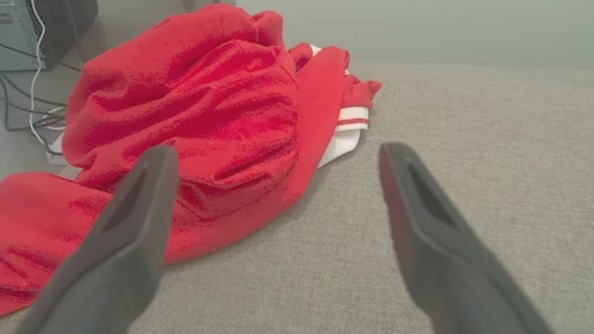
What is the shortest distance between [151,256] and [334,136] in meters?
0.299

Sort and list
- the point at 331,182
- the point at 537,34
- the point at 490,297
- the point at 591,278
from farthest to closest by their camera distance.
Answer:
the point at 537,34, the point at 331,182, the point at 591,278, the point at 490,297

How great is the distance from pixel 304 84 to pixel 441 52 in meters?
0.536

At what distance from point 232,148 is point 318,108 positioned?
0.089m

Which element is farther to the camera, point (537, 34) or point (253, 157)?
point (537, 34)

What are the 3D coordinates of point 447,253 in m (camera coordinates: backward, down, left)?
(-0.076, 0.012, -0.022)

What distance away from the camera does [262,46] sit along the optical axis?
0.376 m

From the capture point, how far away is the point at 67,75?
4.885ft

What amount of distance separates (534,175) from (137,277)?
335 mm

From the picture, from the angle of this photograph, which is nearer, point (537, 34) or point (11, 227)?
point (11, 227)

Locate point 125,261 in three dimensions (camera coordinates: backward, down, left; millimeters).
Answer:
(-79, 14, 26)

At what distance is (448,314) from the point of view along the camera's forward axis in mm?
72

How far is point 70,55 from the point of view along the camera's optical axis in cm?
161.9

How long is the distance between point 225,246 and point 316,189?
0.076 metres

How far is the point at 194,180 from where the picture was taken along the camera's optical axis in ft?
0.946

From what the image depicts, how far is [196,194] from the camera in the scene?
30.0 cm

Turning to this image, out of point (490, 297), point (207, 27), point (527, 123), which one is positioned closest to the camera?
point (490, 297)

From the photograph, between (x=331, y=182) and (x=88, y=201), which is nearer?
(x=88, y=201)

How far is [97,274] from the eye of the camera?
0.249 ft

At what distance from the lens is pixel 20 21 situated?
136.5 cm

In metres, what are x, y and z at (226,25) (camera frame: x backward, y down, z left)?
(-0.332, -0.094, 0.047)

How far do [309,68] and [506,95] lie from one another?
0.196m

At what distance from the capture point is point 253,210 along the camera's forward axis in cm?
31.7
